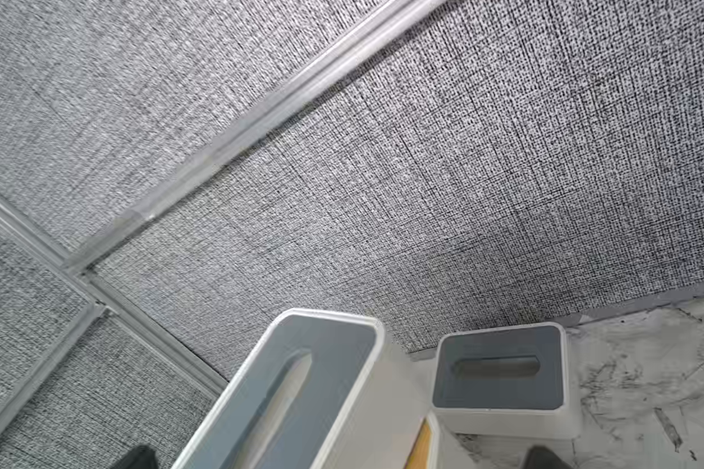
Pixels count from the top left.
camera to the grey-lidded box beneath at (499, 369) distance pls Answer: 0.519 metres
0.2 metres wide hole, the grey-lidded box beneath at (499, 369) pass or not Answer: Yep
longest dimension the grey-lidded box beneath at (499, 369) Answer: 0.169 metres
